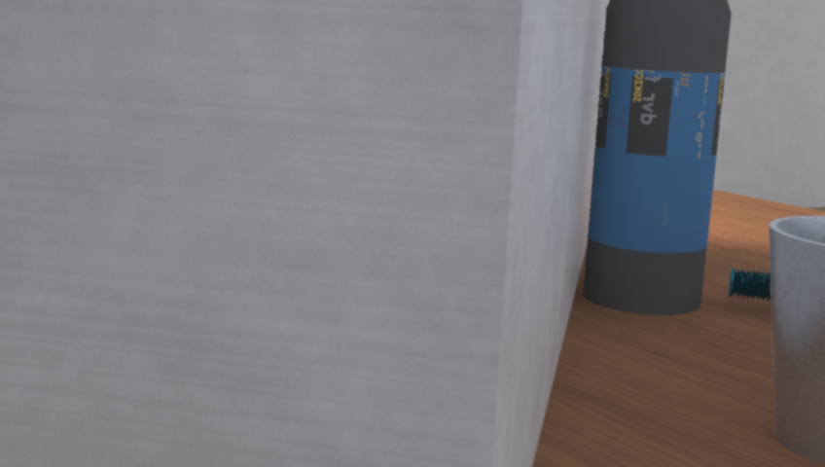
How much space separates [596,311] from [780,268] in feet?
0.740

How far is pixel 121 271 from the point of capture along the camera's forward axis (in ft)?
0.967

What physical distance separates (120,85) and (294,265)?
0.065m

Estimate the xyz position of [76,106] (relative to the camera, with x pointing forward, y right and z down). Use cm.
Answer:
(28.8, -8.9, -3.4)

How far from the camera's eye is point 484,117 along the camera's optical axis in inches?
10.49

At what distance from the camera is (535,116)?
0.319m

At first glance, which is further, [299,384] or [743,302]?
[743,302]

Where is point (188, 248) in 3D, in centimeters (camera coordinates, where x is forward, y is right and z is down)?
(28.9, -6.0, 0.4)

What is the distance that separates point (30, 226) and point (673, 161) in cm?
44.8

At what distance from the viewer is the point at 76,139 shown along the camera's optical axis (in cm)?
29.0

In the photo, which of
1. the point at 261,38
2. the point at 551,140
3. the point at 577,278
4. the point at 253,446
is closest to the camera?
the point at 261,38

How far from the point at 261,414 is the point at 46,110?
0.100m

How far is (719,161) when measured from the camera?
495.4cm

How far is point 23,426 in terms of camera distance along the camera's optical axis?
12.21 inches

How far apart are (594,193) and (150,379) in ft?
1.450

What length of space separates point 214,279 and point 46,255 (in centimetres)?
4.9

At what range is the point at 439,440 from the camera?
285 millimetres

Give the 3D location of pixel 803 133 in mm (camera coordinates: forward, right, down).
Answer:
(5178, 1858, -474)

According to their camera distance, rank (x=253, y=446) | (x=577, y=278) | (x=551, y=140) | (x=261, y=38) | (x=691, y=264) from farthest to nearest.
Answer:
1. (x=577, y=278)
2. (x=691, y=264)
3. (x=551, y=140)
4. (x=253, y=446)
5. (x=261, y=38)

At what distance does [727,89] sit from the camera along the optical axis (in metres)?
4.888

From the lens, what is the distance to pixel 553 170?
1.355 feet

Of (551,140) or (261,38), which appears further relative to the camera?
(551,140)
